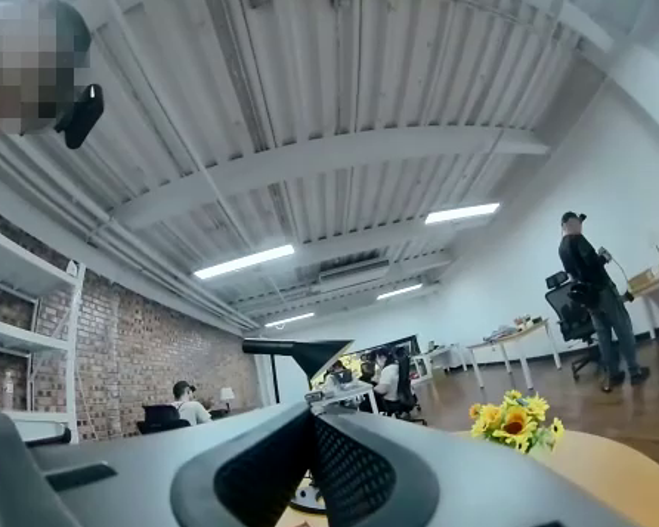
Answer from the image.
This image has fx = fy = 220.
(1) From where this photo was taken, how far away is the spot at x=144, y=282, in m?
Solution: About 2.285m.
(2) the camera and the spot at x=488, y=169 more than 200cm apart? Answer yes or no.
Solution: yes
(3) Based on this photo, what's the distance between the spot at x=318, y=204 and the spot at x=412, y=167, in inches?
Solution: About 47.5in, straight-line.
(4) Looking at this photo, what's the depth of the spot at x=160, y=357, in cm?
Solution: Around 215.0cm.
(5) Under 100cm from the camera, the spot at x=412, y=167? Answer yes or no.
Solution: no
